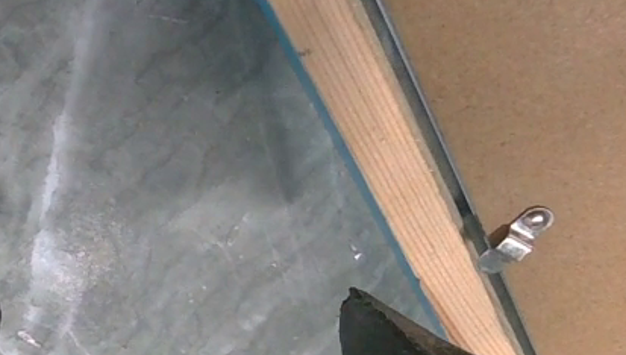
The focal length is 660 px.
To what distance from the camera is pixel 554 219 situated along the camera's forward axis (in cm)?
20.5

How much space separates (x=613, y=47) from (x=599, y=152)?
1.18 inches

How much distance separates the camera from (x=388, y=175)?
0.158 metres

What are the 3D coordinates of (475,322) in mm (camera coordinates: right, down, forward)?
(43, 40, 186)

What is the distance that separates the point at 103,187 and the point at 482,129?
0.327ft

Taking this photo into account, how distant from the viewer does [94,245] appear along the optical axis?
0.165 m

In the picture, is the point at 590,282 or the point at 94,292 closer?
the point at 94,292

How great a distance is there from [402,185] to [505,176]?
0.148 ft

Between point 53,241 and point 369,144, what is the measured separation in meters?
0.083

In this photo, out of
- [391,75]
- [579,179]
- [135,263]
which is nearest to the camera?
[391,75]

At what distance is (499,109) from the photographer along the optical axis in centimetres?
18.2

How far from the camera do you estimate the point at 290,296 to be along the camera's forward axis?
0.191 metres

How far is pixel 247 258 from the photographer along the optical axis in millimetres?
181

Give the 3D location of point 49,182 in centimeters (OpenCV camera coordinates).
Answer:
(-6.5, 0.1, 15.4)

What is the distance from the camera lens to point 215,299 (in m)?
0.184

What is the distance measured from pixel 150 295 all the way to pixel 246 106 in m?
0.060

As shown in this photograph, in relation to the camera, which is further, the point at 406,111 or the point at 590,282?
the point at 590,282

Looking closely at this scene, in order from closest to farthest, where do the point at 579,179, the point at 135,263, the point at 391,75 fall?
the point at 391,75 → the point at 135,263 → the point at 579,179

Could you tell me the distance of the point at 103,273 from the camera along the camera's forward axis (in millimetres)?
170

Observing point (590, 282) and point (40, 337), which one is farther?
point (590, 282)

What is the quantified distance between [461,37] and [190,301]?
3.88 inches

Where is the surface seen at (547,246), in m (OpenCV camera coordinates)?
(0.068, 0.021, 0.209)

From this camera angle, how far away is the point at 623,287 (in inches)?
8.89
